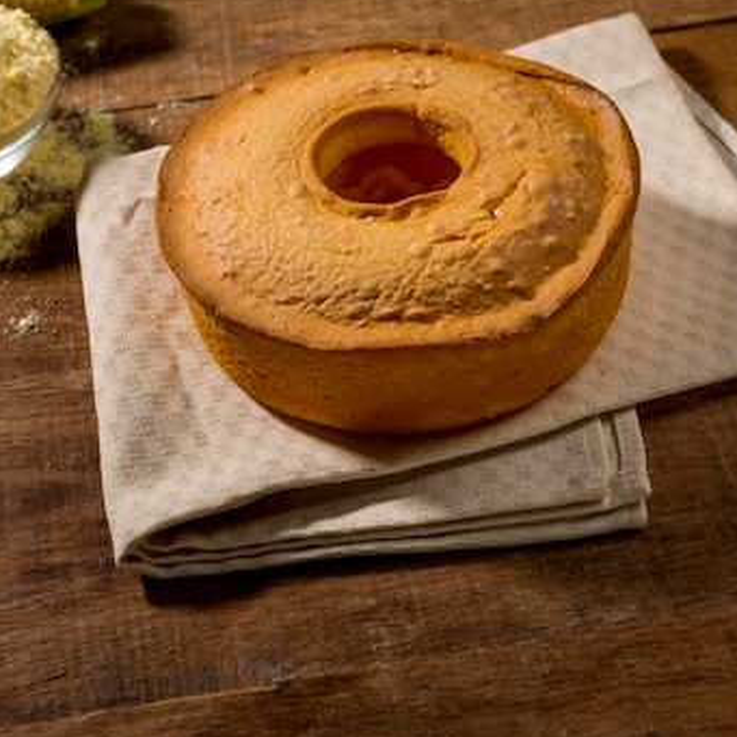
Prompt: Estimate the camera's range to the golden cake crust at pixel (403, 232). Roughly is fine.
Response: Approximately 1147 mm

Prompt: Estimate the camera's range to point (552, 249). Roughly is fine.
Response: Approximately 1150 mm

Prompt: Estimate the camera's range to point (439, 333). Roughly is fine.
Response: Approximately 1122 mm

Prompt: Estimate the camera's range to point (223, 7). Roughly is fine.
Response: Approximately 1419 mm

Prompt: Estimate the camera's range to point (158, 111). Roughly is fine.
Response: Approximately 1350 mm

